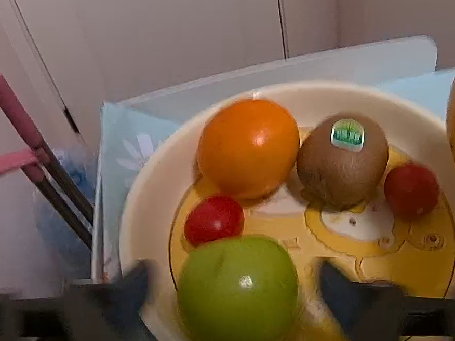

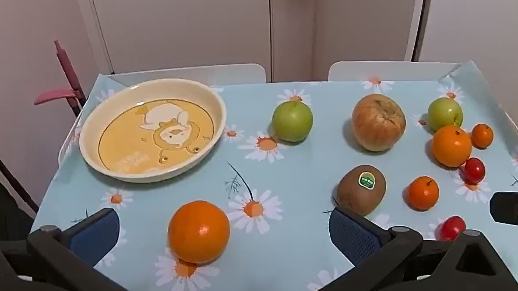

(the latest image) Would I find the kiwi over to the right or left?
Right.
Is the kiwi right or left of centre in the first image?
Right.
